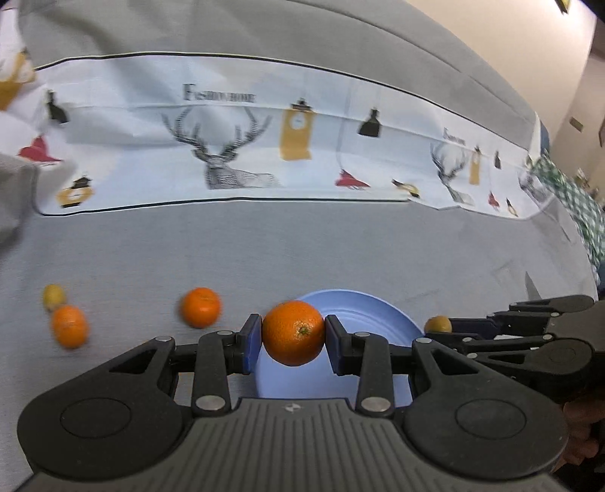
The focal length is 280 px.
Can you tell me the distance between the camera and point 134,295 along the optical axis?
255mm

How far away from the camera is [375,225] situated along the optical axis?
0.463 meters

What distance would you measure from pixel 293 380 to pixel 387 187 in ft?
1.549

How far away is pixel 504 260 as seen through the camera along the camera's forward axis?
0.525 metres

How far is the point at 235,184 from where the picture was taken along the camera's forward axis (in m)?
0.434

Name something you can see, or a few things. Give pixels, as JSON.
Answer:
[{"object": "plain cream wall", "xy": [529, 45]}, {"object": "green checked cloth", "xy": [578, 211]}]

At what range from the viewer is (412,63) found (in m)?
0.497

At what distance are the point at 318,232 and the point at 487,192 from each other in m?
0.767

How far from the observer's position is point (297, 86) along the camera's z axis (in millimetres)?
461

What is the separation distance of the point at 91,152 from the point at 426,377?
1.698 ft

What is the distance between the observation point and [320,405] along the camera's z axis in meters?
0.060

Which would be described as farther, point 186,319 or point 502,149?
point 502,149

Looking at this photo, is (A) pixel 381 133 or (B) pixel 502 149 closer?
(A) pixel 381 133

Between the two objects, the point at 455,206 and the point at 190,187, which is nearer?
the point at 190,187

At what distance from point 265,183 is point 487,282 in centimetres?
45.5

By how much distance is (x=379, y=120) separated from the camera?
55.7 centimetres

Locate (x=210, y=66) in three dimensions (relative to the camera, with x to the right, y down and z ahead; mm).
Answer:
(-142, -312, 378)

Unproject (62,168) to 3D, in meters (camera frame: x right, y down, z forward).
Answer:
(-0.346, -0.126, 0.294)
